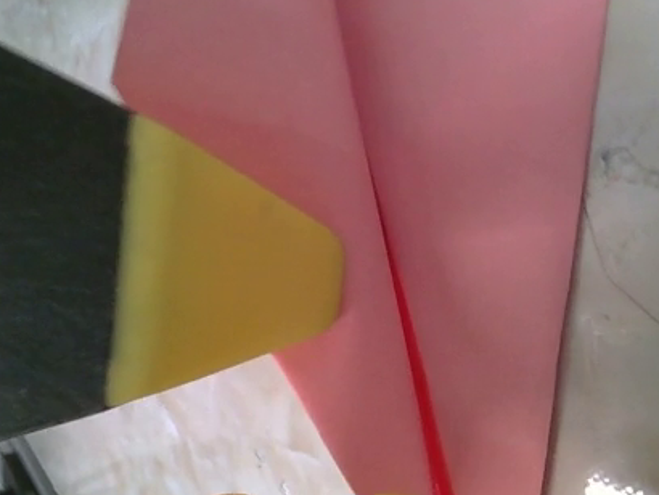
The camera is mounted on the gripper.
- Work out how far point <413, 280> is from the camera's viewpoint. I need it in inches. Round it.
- 5 inches
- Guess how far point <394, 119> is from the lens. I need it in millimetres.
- 131 millimetres
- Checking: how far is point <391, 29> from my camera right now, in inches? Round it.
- 5 inches
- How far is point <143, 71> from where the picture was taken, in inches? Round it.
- 5 inches
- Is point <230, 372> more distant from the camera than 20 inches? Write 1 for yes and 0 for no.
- 0
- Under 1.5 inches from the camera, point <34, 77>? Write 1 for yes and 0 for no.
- 0
